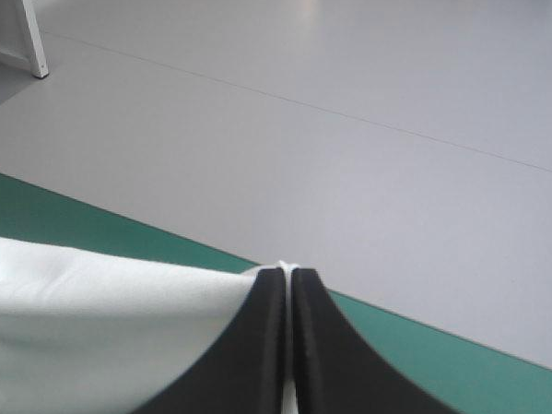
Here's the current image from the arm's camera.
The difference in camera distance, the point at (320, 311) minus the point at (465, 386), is -0.429 meters.
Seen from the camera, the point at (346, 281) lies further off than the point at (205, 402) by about 0.554 meters.
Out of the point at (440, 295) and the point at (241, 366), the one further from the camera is the point at (440, 295).
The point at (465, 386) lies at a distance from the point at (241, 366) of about 0.529 meters.
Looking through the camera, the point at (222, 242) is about 0.650 meters away.
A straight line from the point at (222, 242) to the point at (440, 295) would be 0.305 meters long.
